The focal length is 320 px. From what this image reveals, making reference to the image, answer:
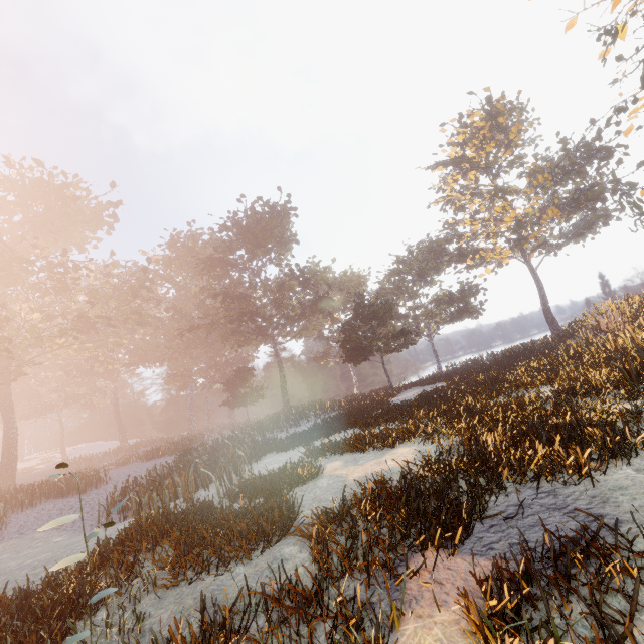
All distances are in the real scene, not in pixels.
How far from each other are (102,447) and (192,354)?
105 ft

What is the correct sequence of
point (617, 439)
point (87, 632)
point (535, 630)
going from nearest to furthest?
point (535, 630) → point (87, 632) → point (617, 439)

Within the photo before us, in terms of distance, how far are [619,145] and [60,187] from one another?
197 feet

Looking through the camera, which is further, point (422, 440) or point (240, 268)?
point (240, 268)

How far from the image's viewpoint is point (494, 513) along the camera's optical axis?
4.73 meters

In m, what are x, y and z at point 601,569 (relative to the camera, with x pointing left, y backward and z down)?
(-2.80, -3.23, 2.48)

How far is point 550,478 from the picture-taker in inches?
206

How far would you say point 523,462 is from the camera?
603 cm

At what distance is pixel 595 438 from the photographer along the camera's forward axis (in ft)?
18.5

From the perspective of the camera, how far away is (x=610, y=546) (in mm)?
3381

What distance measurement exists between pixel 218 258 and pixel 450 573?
3958 cm

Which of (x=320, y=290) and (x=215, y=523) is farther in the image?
(x=320, y=290)

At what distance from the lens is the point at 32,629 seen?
486 cm

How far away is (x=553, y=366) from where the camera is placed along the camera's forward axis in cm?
1487

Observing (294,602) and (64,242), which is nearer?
(294,602)

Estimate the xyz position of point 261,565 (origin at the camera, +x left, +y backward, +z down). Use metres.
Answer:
(0.97, -5.12, 3.86)

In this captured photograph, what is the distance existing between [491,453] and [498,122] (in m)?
45.7

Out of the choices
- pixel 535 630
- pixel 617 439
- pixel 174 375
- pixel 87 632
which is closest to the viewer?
pixel 535 630

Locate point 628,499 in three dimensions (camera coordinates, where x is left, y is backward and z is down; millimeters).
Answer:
(-3929, -4129, 2277)

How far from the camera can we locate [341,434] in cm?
1510

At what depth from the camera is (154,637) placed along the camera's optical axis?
12.2 feet

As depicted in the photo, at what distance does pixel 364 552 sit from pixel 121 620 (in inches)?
145

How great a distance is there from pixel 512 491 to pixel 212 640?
15.3ft
